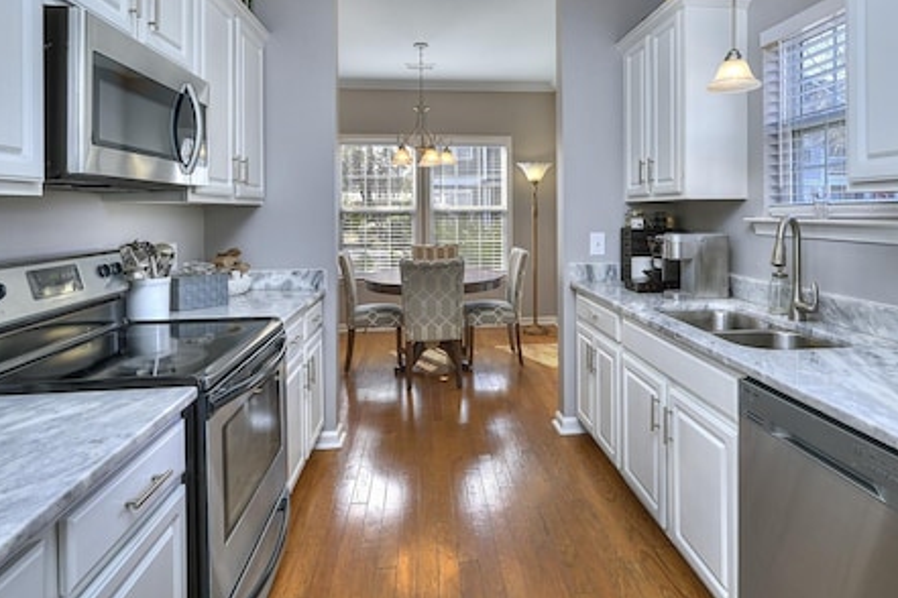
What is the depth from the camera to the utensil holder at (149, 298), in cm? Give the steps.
Opposite edges: (126, 298), (171, 298)
Real size across the view ≈ 17.3 cm
Size in pixels = 171 - 126 = 45 px
Focal length ≈ 560 px
Distance = focal length × real size / size in pixels = 560 × 17.3 / 45 = 215.3 cm
